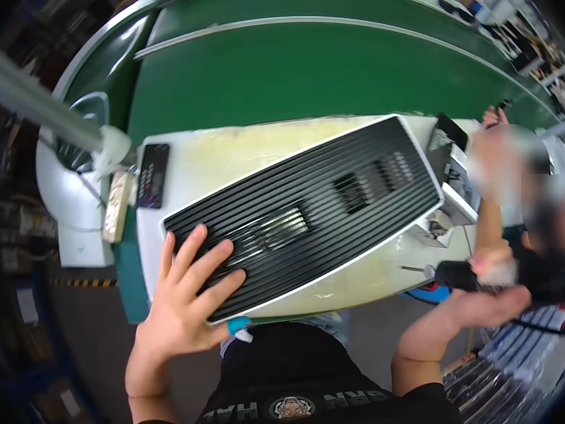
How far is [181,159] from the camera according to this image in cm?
43.7

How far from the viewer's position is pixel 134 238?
0.43 m

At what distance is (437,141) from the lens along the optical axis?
0.45m

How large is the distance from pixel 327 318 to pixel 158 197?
1.618 ft

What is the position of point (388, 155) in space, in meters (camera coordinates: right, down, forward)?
(0.134, -0.070, 0.245)

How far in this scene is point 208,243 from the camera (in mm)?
234

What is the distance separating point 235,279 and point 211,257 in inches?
1.30

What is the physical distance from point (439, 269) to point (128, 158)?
0.64 metres

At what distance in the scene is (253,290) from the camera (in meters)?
0.23

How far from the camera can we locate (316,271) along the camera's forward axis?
0.23 meters

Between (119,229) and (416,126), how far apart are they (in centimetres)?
76.6

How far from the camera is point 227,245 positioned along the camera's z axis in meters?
0.21

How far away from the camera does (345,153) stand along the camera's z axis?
0.24 meters

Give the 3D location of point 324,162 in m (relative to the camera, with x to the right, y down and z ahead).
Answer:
(0.047, -0.056, 0.238)

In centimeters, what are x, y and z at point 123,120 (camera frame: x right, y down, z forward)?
(-46.0, -26.1, 46.2)

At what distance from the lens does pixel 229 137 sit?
1.462 feet
